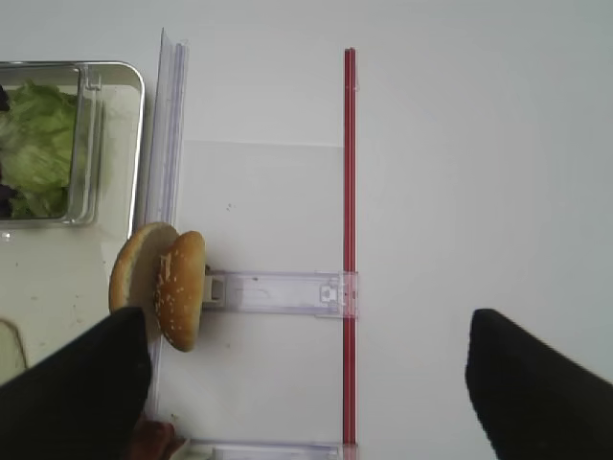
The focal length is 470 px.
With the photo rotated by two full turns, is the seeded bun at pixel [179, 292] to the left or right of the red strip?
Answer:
Left.
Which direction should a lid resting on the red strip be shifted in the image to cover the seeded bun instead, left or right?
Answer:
Left.
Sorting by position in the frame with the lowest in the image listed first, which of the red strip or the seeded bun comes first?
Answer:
The seeded bun.
